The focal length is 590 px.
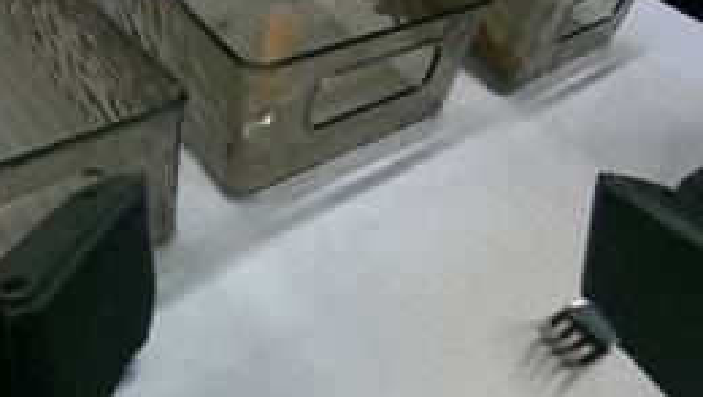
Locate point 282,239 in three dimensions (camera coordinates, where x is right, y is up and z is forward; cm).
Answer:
(-3.1, -1.8, 26.2)

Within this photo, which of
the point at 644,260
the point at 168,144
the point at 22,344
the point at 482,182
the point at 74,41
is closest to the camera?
the point at 22,344

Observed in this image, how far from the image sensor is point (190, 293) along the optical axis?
233mm

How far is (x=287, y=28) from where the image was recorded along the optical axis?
13.79 inches

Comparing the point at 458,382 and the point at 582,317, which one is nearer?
the point at 458,382

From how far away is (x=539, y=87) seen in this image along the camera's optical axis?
1.291 feet

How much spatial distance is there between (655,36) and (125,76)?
17.22 inches

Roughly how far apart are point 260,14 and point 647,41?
313 mm

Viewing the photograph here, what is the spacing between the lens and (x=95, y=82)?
9.85 inches

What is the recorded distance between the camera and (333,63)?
240 mm

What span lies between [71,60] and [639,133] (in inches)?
13.22

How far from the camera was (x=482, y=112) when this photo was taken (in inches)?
14.19

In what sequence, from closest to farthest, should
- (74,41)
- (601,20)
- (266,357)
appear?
1. (266,357)
2. (74,41)
3. (601,20)

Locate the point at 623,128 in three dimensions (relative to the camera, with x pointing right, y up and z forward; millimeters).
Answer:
(174, 46, 382)

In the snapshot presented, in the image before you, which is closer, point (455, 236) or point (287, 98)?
point (287, 98)

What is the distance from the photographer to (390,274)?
0.262 meters

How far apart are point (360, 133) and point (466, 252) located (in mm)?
79

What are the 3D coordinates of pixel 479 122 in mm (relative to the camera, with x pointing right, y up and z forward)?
(76, 46, 353)

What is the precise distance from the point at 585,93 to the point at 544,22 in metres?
0.083

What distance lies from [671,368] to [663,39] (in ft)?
1.571

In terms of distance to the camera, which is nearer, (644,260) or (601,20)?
(644,260)

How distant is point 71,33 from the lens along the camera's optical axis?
0.813 ft

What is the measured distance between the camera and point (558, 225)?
307 mm
